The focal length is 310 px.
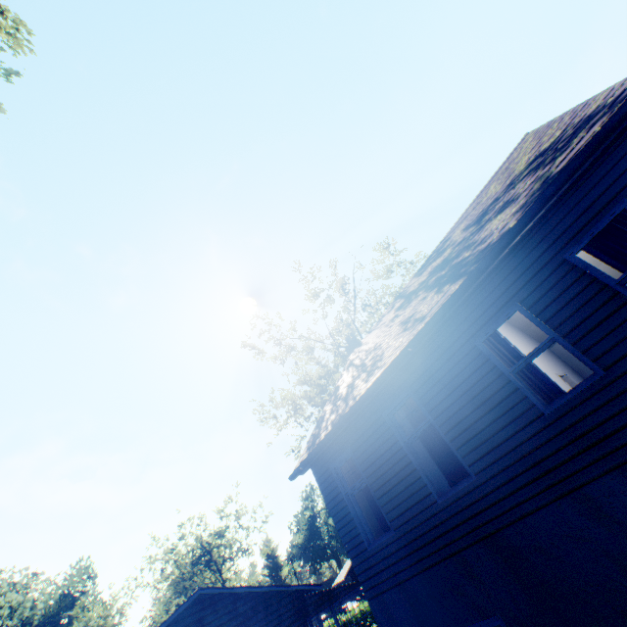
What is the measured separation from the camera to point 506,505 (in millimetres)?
5375

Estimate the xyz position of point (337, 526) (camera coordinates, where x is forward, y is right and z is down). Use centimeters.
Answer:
(832, 64, 566)

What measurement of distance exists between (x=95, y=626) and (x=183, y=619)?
92.3 metres

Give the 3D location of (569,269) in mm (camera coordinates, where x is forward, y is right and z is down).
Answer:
(5000, 4086, -695)

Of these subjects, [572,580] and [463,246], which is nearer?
[572,580]

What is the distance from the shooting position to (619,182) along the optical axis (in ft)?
15.2

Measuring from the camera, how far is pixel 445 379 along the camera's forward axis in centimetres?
641

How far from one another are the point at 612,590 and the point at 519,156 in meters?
9.66

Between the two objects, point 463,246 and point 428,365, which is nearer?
point 428,365

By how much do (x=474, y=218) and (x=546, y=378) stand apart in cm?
531

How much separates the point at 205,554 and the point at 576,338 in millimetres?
63314

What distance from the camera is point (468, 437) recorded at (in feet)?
19.5

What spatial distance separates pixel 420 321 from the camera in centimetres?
702

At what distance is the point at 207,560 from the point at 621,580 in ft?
193

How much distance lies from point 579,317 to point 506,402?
5.84 feet

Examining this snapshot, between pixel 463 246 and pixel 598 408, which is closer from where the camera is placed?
pixel 598 408

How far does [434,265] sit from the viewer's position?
10250mm

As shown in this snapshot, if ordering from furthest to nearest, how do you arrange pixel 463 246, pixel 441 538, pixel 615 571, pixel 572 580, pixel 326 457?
pixel 326 457 > pixel 463 246 > pixel 441 538 > pixel 572 580 > pixel 615 571

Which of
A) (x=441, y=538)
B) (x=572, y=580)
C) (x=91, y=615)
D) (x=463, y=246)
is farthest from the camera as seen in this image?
(x=91, y=615)

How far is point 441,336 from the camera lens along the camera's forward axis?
6562 millimetres

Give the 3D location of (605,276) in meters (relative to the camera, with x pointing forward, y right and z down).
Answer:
(4.63, 4.32, -0.54)

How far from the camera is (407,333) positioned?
7.50 meters

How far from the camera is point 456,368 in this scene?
6262 millimetres
